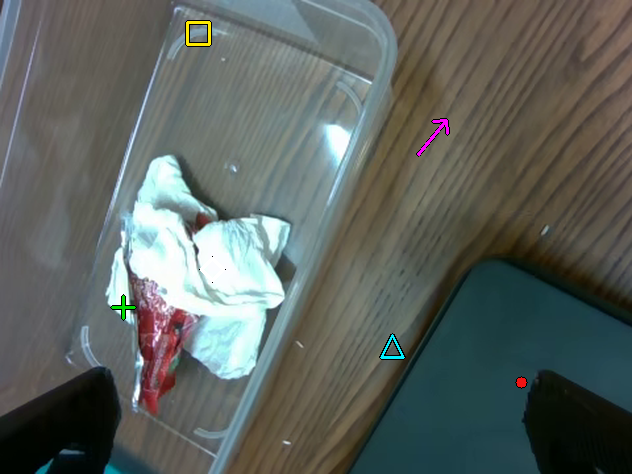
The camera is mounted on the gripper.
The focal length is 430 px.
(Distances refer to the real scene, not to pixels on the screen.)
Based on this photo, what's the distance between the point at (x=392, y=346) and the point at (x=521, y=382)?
Straight line: 3.1 inches.
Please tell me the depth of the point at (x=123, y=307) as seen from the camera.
The point at (x=123, y=307) sits about 12.3 inches away.
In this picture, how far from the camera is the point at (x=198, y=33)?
Roughly 11.1 inches.
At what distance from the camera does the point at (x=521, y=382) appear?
Roughly 9.9 inches.
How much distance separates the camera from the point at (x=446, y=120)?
It's roughly 9.8 inches from the lens.
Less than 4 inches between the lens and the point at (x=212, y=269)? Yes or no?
no
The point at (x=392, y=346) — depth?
It's roughly 10.9 inches from the lens.
